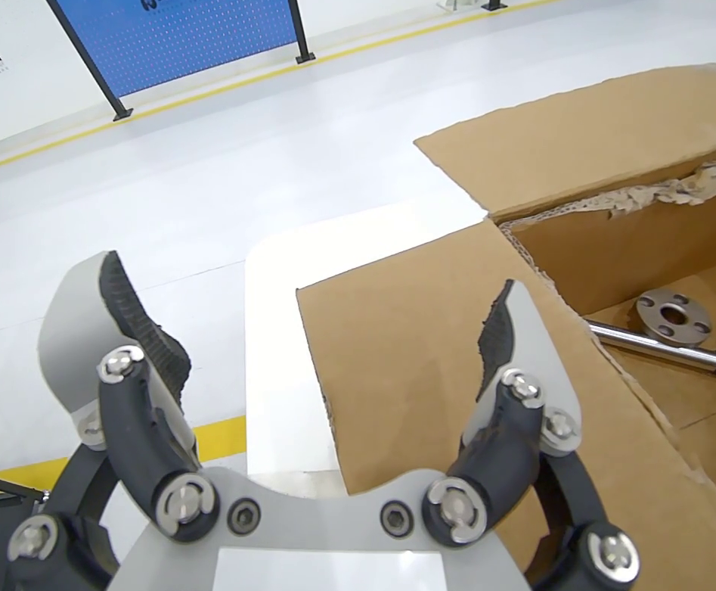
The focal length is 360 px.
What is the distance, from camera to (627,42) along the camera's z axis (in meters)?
1.969

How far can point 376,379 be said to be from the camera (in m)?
0.179

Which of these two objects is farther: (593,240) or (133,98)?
(133,98)

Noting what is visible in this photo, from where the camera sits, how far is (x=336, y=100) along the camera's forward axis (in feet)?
6.394

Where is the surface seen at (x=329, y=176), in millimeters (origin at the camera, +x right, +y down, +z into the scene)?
(-124, -521, 1558)

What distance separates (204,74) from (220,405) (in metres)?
2.304

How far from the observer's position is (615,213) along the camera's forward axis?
23.4cm

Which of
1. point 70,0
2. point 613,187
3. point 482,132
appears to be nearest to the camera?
point 613,187

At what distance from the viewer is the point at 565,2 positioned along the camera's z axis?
2.398 metres

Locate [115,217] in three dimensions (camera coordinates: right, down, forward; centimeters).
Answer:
(-117.1, -37.1, 159.3)

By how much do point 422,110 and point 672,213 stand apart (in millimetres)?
1759

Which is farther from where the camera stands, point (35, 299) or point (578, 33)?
point (578, 33)

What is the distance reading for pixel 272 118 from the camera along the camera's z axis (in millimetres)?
1924

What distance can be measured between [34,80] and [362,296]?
121.69 inches

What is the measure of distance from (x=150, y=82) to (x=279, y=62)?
0.908 m

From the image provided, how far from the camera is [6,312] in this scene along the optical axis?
52.61 inches

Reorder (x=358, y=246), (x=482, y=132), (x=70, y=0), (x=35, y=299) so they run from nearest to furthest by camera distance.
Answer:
(x=482, y=132), (x=358, y=246), (x=35, y=299), (x=70, y=0)

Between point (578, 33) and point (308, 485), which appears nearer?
point (308, 485)

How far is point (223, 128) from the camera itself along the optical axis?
1.938 m

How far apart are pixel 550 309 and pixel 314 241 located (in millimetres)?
323

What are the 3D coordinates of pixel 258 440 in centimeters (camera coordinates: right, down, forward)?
(-8.5, 12.4, 31.2)

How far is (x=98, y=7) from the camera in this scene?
1804mm

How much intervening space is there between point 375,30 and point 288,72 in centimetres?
70.2
